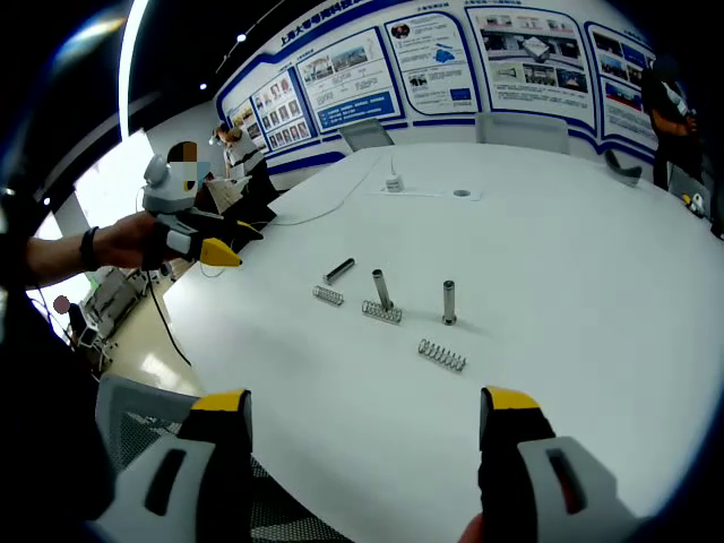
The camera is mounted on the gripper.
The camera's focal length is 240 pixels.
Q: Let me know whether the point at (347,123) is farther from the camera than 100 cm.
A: Yes
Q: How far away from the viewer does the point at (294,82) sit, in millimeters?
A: About 2079 mm
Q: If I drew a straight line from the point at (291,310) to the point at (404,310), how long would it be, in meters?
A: About 0.169 m
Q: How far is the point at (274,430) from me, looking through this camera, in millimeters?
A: About 205 mm
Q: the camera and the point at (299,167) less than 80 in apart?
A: No
